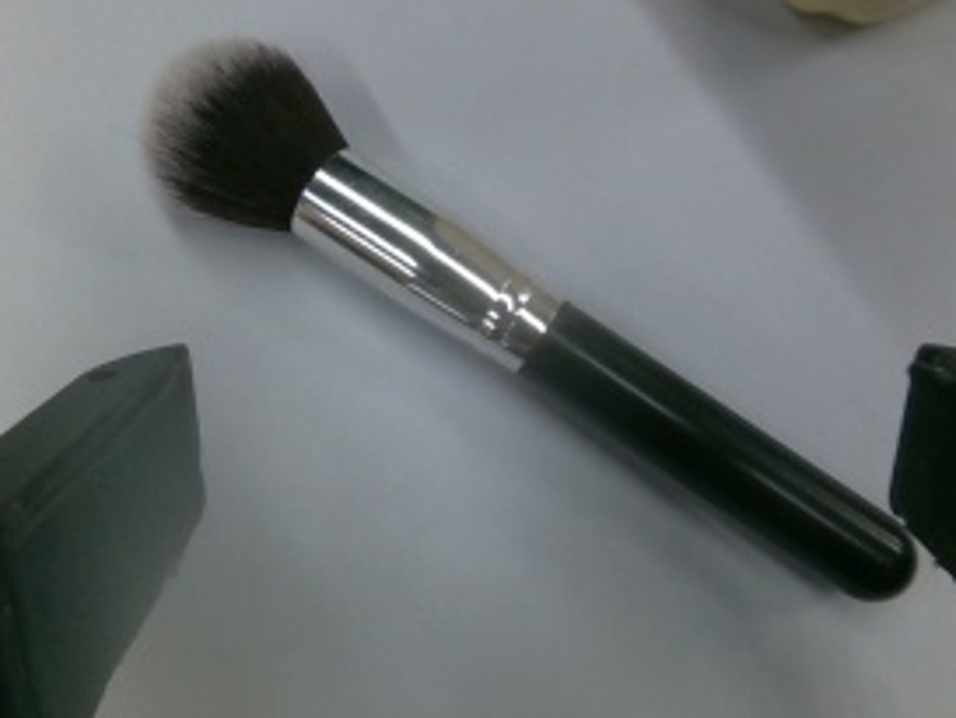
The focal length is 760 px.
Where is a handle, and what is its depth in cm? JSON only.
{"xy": [597, 373], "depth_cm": 13.6}
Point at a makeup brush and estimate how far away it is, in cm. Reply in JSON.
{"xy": [253, 162], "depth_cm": 13.5}
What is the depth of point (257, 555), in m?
0.14
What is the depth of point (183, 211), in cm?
15.7
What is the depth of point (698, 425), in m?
0.14
